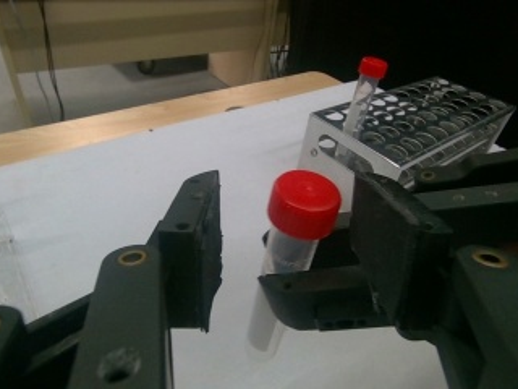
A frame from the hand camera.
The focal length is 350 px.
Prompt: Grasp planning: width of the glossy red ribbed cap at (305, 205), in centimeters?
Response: 1.9 cm

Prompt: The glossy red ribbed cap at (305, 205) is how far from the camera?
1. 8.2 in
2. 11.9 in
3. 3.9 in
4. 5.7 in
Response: 3. 3.9 in

